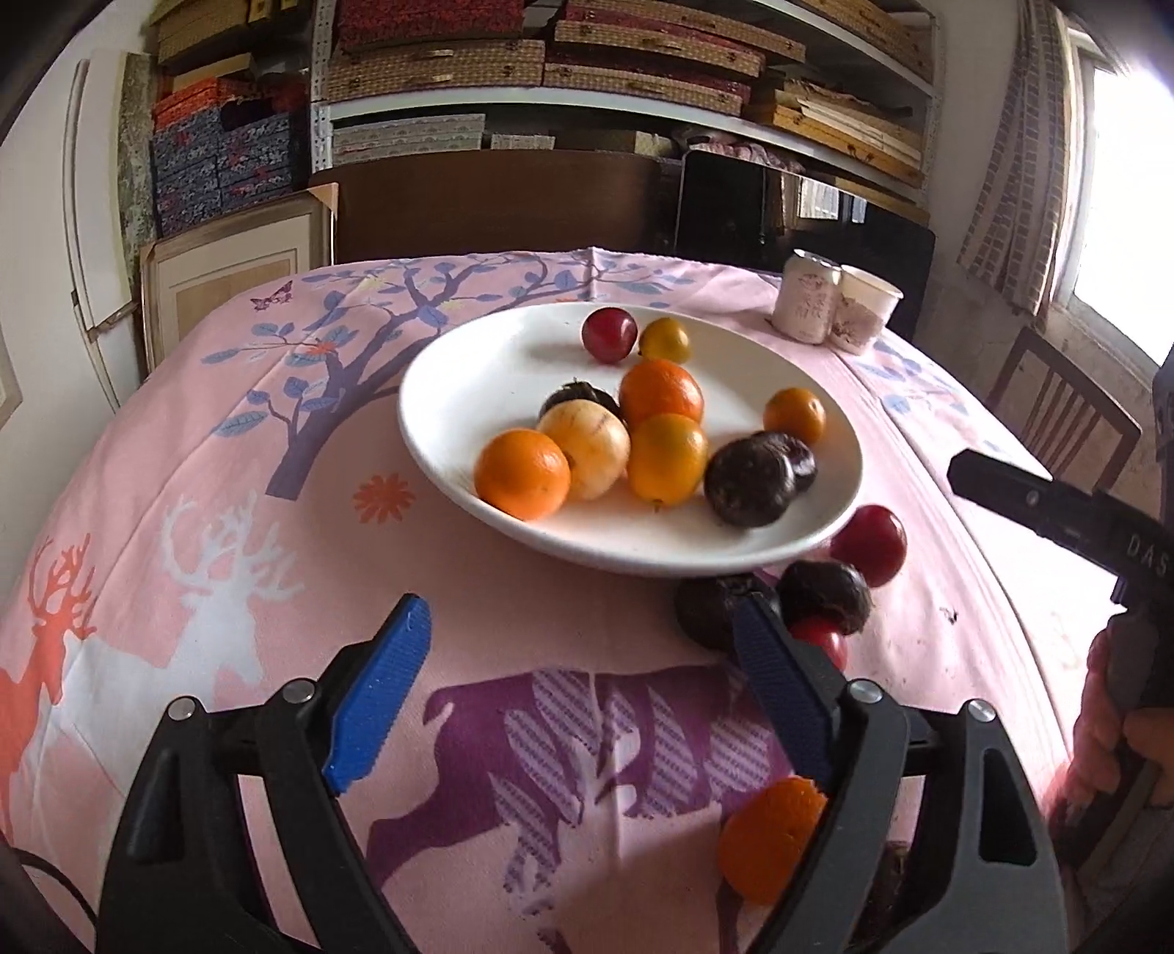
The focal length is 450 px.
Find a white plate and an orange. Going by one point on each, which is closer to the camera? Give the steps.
White plate: at (486, 376), depth ≈ 27.1 cm
Orange: at (523, 472), depth ≈ 16.0 cm
Comparison: 16.0 < 27.1
Closer to the camera: orange
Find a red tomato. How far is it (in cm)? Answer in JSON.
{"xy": [817, 630], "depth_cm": 14.2}
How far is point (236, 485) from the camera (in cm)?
19.7
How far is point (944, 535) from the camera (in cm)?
21.7
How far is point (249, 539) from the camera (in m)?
0.175
